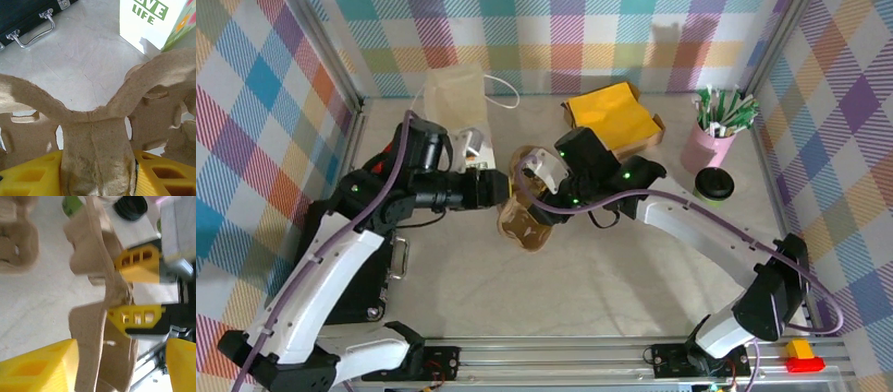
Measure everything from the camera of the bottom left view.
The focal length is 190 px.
fingertip advance needed to reach the carrier near (x=108, y=286) - 0.08 meters
side offset from the fingertips to the carrier near (x=108, y=286) - left 0.01 meters
